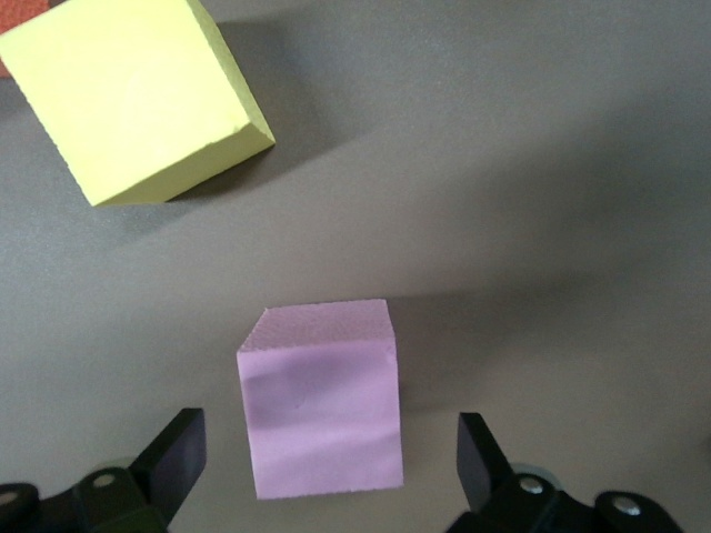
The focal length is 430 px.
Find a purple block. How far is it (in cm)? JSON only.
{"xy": [317, 363], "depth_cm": 16.1}
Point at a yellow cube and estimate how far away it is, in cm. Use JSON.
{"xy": [134, 86], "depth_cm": 14.1}
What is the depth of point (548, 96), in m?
0.199
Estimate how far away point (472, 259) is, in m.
0.211
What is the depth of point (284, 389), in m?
0.162
